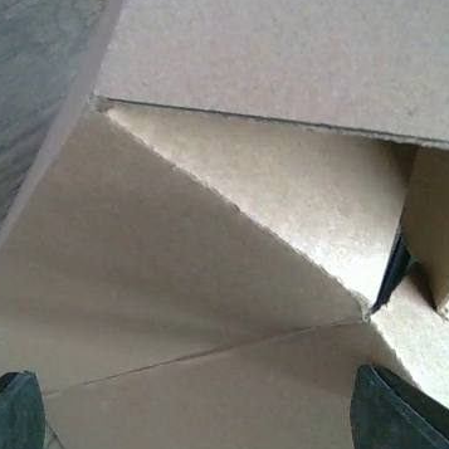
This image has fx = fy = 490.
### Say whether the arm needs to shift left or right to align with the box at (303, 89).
Looks like right.

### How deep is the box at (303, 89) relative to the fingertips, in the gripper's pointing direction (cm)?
0.7 cm ahead.

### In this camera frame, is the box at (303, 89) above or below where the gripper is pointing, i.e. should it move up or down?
Should be up.

